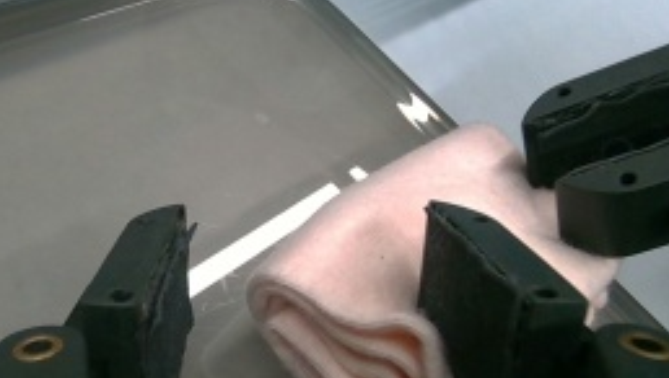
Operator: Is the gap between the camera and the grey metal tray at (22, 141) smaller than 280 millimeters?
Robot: Yes
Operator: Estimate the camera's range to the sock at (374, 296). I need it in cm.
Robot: 9.6 centimeters
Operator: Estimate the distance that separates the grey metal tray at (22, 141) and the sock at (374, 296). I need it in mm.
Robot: 91 millimeters
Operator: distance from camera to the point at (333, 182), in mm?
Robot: 155 millimeters
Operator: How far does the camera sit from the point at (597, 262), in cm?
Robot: 10.6 centimeters
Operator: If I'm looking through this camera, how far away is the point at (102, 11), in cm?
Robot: 15.8 centimeters
